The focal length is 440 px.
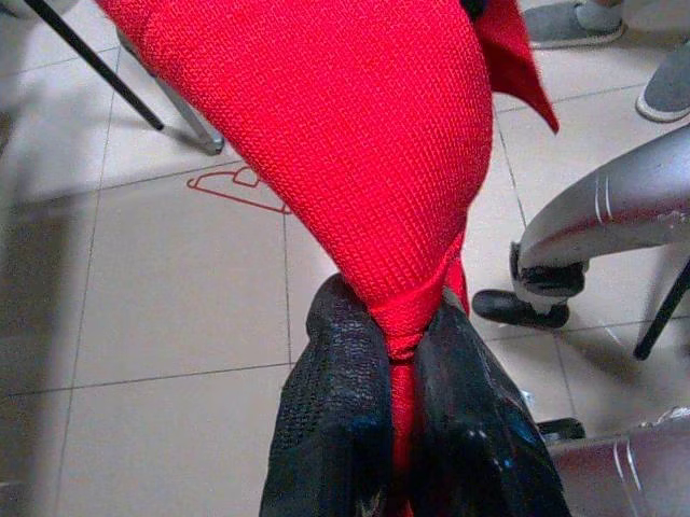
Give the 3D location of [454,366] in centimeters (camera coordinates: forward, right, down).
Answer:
(6.5, 1.6, 1.6)

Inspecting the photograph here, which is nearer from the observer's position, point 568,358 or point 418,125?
point 418,125

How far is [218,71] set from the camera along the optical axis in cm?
6.6

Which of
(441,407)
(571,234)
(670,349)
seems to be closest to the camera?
(441,407)

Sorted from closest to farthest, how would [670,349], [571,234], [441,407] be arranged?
1. [441,407]
2. [571,234]
3. [670,349]

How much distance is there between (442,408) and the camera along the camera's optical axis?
0.198 feet

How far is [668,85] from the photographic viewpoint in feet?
3.051

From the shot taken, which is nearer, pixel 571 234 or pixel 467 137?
pixel 467 137

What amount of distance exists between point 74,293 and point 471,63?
125.1cm

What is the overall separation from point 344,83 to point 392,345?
4.2cm

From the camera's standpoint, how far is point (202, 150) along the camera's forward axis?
1.187 metres

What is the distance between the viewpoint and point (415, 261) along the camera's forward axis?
0.222ft

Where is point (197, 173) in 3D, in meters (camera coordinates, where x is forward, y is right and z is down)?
(1.161, -0.401, -0.234)

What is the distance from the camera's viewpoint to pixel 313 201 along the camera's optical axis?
0.066 m

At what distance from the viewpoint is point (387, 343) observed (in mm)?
73

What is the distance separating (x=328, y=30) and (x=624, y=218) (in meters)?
0.438

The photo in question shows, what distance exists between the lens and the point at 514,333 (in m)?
0.865

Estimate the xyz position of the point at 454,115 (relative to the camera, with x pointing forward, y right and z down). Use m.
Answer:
(0.069, 0.017, -0.023)

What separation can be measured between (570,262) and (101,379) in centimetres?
100.2

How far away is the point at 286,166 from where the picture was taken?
0.216ft

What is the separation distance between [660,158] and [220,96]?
0.426 meters

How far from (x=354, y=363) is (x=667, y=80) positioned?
1.173 metres

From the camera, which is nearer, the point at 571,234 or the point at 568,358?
the point at 571,234
